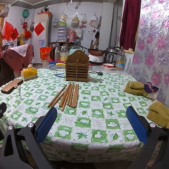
the yellow tissue pack at 29,73 depth beyond the chopsticks at 65,95 (m)	0.13
measured distance the counter at 98,127 to the yellow tissue pack at 29,73 (m)	0.55
the slatted wooden chopstick holder at 77,67 depth from viewpoint (m)	0.50
the counter at 98,127 z-depth (m)	0.22
farther from camera (the spot at 78,86 vs the spot at 116,126)	spot at 78,86
3D distance between the slatted wooden chopstick holder at 77,67 and the spot at 96,89 (m)	0.18
